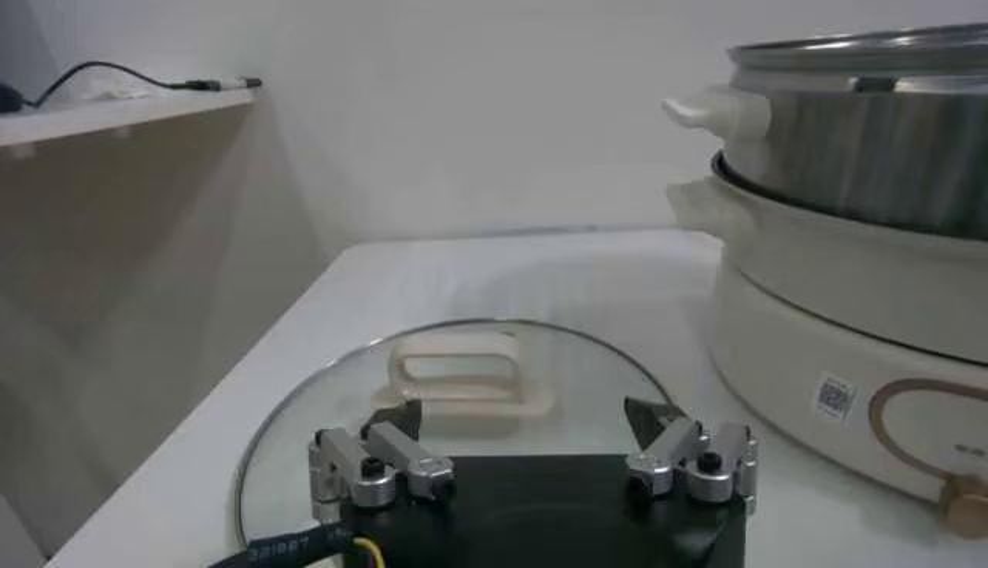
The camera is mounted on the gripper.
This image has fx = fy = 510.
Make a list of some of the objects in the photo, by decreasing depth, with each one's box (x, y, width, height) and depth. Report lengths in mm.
1. glass pot lid: [233, 320, 437, 223], 324 mm
2. white electric cooker: [664, 25, 324, 514], 232 mm
3. stainless steel steamer pot: [664, 23, 324, 218], 209 mm
4. glass pot lid: [729, 23, 259, 53], 186 mm

